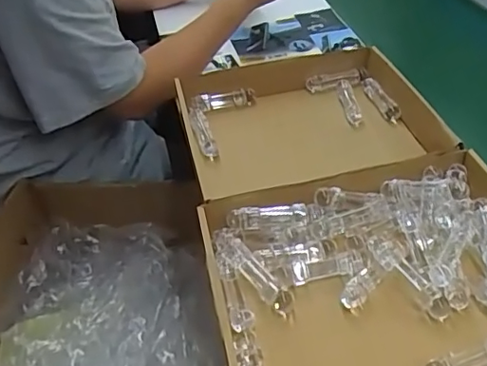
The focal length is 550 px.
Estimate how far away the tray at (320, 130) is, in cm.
72.4
